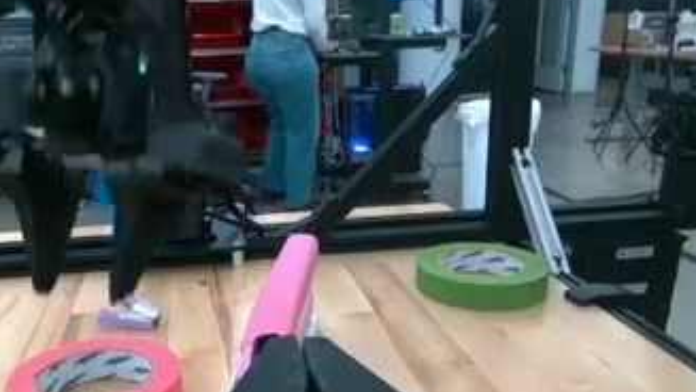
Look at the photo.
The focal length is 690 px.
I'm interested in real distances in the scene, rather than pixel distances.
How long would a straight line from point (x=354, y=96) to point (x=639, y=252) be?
About 141.0in, straight-line.
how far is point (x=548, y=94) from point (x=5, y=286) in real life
206.9in or so.
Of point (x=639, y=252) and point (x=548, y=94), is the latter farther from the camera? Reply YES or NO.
YES
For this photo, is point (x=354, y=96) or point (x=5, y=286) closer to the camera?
It's point (x=5, y=286).
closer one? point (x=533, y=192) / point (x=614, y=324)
That would be point (x=614, y=324).
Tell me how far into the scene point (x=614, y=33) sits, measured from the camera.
Around 211.8in.
